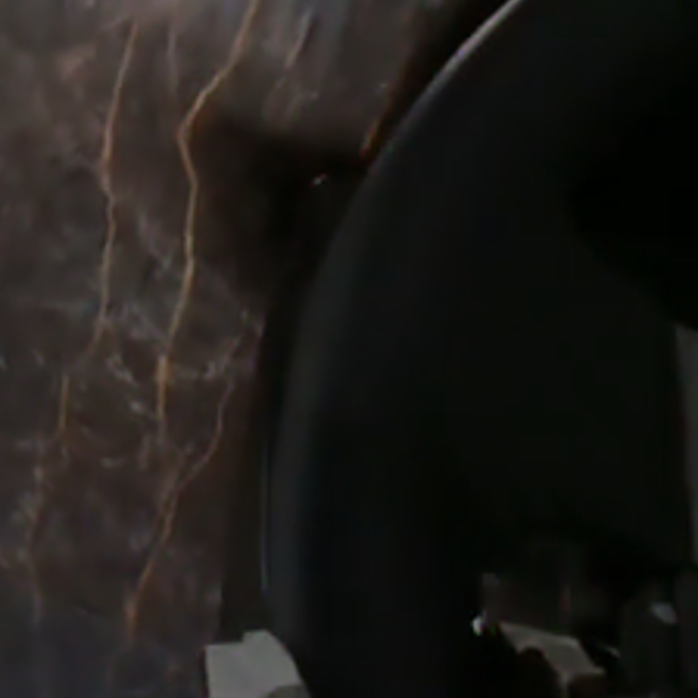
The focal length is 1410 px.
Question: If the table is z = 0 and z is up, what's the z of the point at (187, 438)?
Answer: 0.0 inches

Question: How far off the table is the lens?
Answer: 14.2 inches

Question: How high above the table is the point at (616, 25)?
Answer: 4.3 inches

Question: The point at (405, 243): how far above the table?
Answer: 5.0 inches

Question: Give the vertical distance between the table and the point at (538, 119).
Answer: 4.5 inches

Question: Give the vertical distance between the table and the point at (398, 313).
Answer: 5.3 inches

